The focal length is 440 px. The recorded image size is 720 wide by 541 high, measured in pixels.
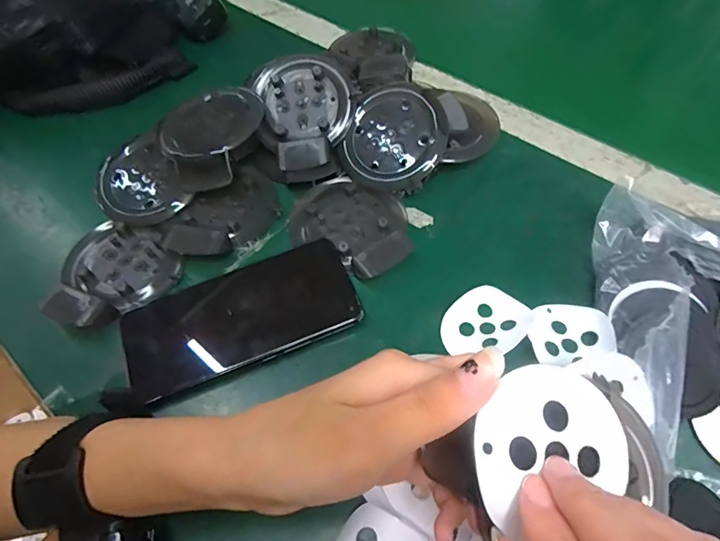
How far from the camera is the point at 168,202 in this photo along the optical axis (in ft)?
1.167

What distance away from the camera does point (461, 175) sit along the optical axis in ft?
1.193

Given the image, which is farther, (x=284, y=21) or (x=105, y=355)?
(x=284, y=21)

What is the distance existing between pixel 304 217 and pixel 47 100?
29.7cm

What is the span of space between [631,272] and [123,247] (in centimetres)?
36.8

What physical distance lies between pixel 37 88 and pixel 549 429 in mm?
515

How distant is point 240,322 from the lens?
293 mm

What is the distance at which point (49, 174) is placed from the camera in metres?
0.434

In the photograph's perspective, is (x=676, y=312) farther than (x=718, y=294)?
No

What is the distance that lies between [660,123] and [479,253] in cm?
67.6

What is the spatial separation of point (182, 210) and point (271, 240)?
7.5cm

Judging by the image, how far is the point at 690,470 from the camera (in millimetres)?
242

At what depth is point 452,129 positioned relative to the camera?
355 mm

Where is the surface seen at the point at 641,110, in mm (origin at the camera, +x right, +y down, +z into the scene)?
(498, -283, 784)

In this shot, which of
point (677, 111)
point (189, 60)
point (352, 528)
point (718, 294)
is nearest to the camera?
point (352, 528)

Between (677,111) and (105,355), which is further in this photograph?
(677,111)

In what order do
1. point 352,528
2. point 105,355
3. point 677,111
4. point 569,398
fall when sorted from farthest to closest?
point 677,111, point 105,355, point 352,528, point 569,398

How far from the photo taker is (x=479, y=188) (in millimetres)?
357

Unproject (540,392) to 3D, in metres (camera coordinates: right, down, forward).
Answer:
(0.064, 0.043, 0.157)

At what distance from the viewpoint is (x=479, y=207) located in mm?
348

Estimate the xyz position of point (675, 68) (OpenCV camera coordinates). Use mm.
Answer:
(498, -319, 700)

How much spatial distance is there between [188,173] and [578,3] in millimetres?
701

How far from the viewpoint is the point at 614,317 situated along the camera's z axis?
0.283 meters
